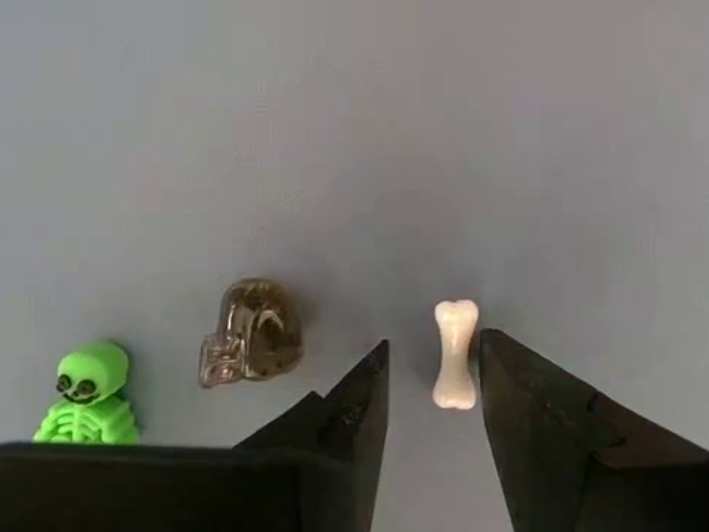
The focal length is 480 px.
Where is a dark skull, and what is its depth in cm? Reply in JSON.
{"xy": [253, 328], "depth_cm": 10.1}
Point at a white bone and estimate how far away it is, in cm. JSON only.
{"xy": [452, 352], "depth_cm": 10.8}
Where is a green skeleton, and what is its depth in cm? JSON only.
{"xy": [89, 395], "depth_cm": 10.2}
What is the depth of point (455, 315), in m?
0.11
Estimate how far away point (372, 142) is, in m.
0.10
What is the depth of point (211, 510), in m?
0.04
